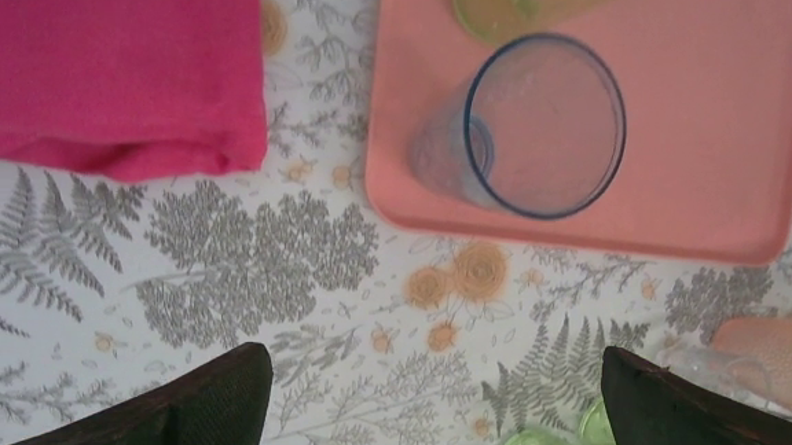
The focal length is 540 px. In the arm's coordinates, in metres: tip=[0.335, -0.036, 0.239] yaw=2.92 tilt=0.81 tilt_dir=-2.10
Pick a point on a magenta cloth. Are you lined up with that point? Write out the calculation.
Magenta cloth: pixel (129, 59)
Going straight down, the gripper lands at: (333, 281)
Gap right in the picture ≈ -0.108 m
Gap up in the picture ≈ 0.122 m
Picture right, in the arm's axes = (cos(yaw), sin(yaw)) = (cos(2.92), sin(2.92)) = (-0.976, 0.220)
Picture up, in the arm's axes = (-sin(yaw), cos(yaw)) = (-0.220, -0.976)
Move = gap right * picture right + gap up * picture up = -0.108 * (-0.976, 0.220) + 0.122 * (-0.220, -0.976) = (0.079, -0.143) m
Target = tip + move = (0.335, -0.036) + (0.079, -0.143) = (0.414, -0.179) m
Distance to move = sqrt(0.079^2 + (-0.143)^2) = 0.163 m
Lined up (within 0.02 m)? 0.163 >= 0.02, so no
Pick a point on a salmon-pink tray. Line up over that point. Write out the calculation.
Salmon-pink tray: pixel (711, 50)
Going straight down, the gripper lands at: (333, 281)
Gap right in the picture ≈ 0.305 m
Gap up in the picture ≈ 0.180 m
Picture right, in the arm's axes = (cos(yaw), sin(yaw)) = (cos(2.92), sin(2.92)) = (-0.976, 0.220)
Picture up, in the arm's axes = (-sin(yaw), cos(yaw)) = (-0.220, -0.976)
Move = gap right * picture right + gap up * picture up = 0.305 * (-0.976, 0.220) + 0.180 * (-0.220, -0.976) = (-0.337, -0.109) m
Target = tip + move = (0.335, -0.036) + (-0.337, -0.109) = (-0.002, -0.145) m
Distance to move = sqrt((-0.337)^2 + (-0.109)^2) = 0.354 m
Lined up already (within 0.02 m)? 0.354 >= 0.02, so no
